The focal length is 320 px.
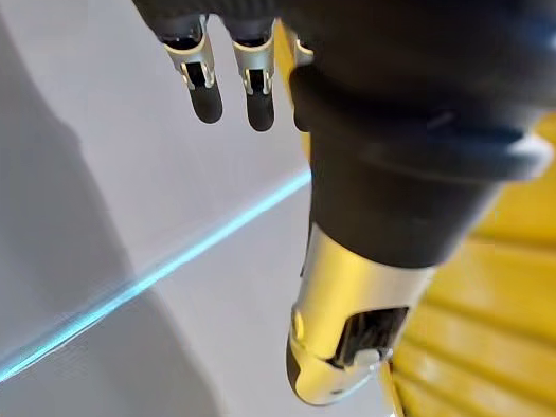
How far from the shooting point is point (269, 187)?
0.897m

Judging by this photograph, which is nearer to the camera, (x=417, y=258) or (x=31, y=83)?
(x=417, y=258)

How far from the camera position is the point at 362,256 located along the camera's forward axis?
0.255ft

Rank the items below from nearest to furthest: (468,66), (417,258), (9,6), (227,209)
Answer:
(468,66) < (417,258) < (9,6) < (227,209)

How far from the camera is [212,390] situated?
0.827 metres

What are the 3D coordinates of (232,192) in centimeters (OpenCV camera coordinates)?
(-11.5, -4.4, 83.0)

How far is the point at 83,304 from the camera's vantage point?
651mm

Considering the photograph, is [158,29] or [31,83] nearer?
[158,29]

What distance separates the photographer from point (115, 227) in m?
0.680

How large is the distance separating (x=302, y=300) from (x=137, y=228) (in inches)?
26.58

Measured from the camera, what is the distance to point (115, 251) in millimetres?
682

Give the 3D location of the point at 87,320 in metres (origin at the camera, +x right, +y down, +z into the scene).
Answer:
(-0.368, 0.216, 0.656)

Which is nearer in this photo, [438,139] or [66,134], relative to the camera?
[438,139]

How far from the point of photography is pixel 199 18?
0.088m

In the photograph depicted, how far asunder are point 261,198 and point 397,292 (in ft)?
2.637

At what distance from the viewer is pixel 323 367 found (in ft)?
0.475

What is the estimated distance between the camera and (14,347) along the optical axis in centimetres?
59.1

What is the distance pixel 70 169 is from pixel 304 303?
66.7 centimetres

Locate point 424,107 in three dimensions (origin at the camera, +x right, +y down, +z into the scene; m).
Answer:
(0.025, -0.017, 0.053)

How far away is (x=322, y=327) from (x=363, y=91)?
0.068 m

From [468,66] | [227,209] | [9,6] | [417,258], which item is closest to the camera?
[468,66]

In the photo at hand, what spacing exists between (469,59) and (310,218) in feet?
0.175
